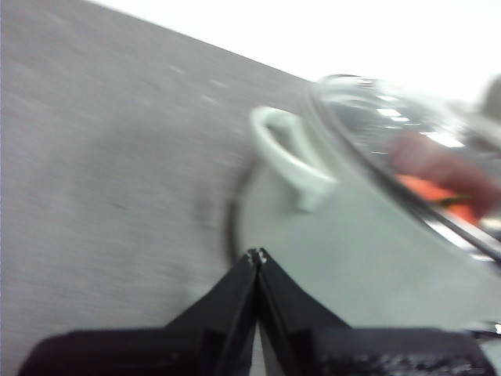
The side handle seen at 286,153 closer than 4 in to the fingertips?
Yes.
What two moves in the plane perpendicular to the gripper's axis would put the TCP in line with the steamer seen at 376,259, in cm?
Right: 6.1 cm and down: 2.5 cm.
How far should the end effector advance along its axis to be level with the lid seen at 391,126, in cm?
23.1 cm.
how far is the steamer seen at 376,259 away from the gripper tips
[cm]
7.8 cm.
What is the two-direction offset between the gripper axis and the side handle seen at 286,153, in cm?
Right: 1.6 cm and up: 2.4 cm.
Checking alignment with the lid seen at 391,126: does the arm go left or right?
Right.
